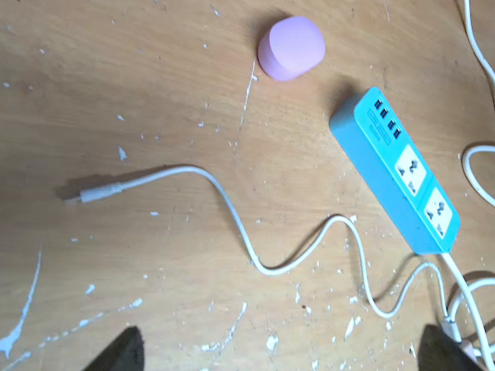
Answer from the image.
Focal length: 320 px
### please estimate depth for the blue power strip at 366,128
Around 27.3 cm.

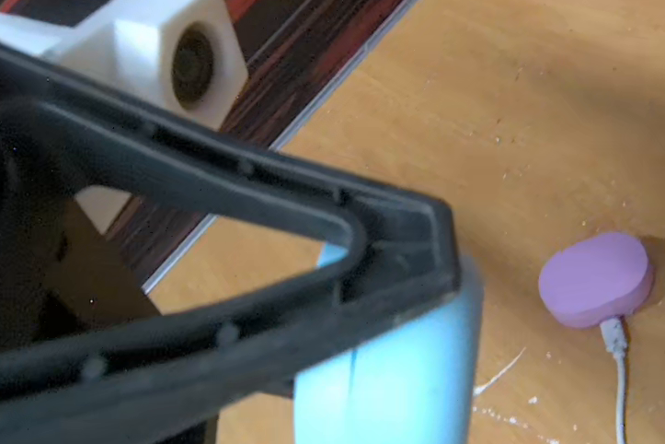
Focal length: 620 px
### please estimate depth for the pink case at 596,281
Around 32.9 cm.

